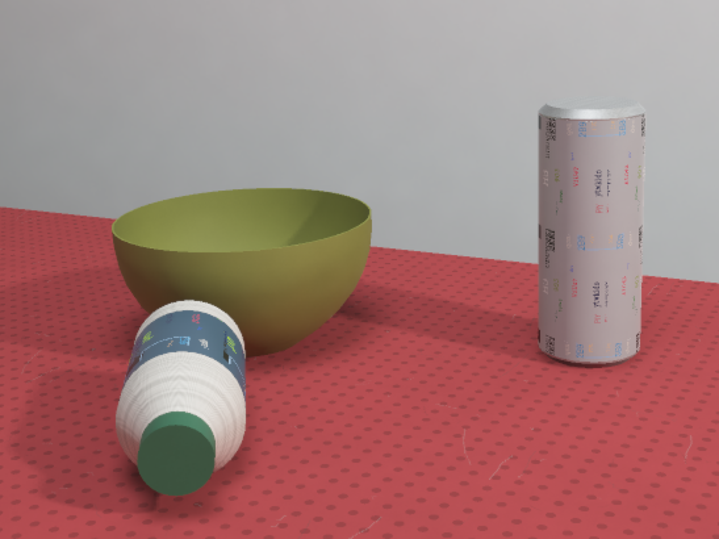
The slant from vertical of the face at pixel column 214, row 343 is 56°.
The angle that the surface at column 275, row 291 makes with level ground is 74°.
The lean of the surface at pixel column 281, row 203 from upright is 4°.
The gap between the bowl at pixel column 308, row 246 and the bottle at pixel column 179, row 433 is 2.0 centimetres.
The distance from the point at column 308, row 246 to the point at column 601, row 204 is 14.7 centimetres.
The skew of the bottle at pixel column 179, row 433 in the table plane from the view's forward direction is 5°.
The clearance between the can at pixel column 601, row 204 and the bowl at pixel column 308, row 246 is 9.0 centimetres.
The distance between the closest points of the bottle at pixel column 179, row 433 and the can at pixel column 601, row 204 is 15.8 centimetres.
